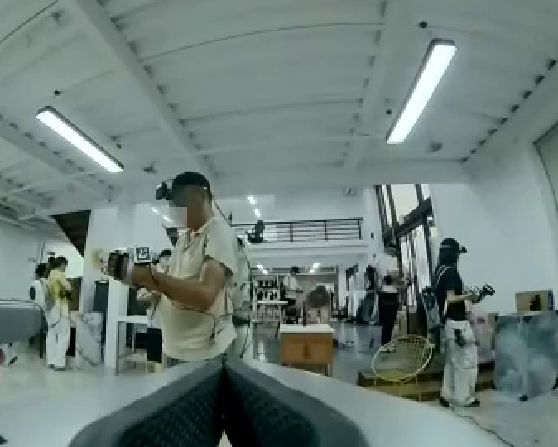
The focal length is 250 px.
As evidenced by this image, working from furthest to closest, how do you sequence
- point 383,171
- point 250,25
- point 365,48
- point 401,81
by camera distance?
1. point 383,171
2. point 401,81
3. point 365,48
4. point 250,25

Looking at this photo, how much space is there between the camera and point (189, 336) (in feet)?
3.21

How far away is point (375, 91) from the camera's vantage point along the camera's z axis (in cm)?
211.5

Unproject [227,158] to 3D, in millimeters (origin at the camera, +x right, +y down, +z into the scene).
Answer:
(-640, -846, 3104)

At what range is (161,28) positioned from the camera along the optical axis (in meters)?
1.34

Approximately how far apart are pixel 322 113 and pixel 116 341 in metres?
3.72

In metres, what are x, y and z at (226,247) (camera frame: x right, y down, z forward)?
(-0.226, 0.103, 1.050)

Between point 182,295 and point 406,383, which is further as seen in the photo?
point 406,383

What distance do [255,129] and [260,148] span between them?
14.30 inches

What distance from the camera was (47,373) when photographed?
78.38 inches

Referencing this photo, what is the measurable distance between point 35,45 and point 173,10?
1116 mm

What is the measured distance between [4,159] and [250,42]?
364.8cm

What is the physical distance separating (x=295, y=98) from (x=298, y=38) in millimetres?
630

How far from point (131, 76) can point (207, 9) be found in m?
0.72

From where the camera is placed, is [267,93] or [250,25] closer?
[250,25]

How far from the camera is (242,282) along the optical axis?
120.1 centimetres

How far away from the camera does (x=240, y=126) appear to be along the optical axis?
2.53 meters

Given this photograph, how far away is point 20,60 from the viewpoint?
3.677 ft

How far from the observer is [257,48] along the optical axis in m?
1.66

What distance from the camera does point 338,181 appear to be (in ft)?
11.53

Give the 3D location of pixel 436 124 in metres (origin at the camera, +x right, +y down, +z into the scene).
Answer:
(1.820, -1.108, 2.637)

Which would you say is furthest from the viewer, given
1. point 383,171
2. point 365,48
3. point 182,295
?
point 383,171

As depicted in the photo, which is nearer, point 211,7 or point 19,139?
point 211,7
